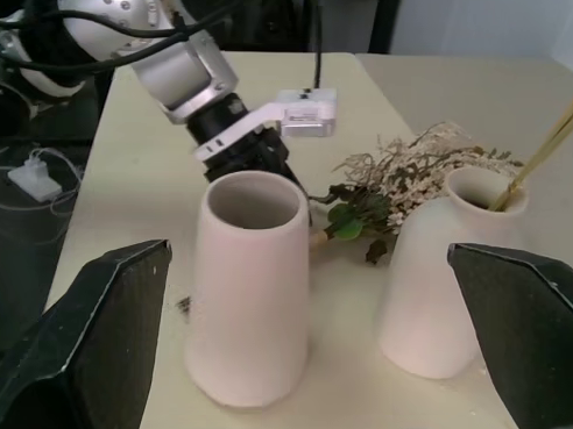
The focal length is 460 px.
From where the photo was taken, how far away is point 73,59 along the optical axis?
1.042 feet

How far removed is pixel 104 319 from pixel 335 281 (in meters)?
0.336

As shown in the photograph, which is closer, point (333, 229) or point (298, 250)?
point (298, 250)

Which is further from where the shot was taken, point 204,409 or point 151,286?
point 204,409

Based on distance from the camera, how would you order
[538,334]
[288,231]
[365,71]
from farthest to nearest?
[365,71], [288,231], [538,334]

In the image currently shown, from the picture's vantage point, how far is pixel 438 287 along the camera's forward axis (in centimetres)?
27.7

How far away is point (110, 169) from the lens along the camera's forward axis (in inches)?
19.36

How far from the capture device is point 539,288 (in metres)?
0.074

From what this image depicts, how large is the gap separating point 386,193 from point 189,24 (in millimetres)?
210

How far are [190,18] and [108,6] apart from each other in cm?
5.6

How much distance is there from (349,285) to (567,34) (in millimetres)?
692

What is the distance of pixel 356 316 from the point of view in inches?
14.42

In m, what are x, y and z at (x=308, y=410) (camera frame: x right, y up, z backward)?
(0.014, -0.129, -0.302)

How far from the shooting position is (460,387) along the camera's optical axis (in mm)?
332

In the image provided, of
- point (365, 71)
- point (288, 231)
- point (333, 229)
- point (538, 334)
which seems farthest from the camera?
point (365, 71)

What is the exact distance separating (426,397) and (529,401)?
0.880ft

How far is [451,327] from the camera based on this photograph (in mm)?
293

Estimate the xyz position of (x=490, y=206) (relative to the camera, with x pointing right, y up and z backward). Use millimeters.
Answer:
(122, 5, -276)

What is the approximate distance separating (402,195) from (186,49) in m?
0.212

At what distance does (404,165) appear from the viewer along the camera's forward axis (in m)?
0.417

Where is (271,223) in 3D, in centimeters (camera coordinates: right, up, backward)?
(-0.9, -0.5, -27.2)

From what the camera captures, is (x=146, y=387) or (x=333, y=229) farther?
(x=333, y=229)

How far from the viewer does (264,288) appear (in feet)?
0.797
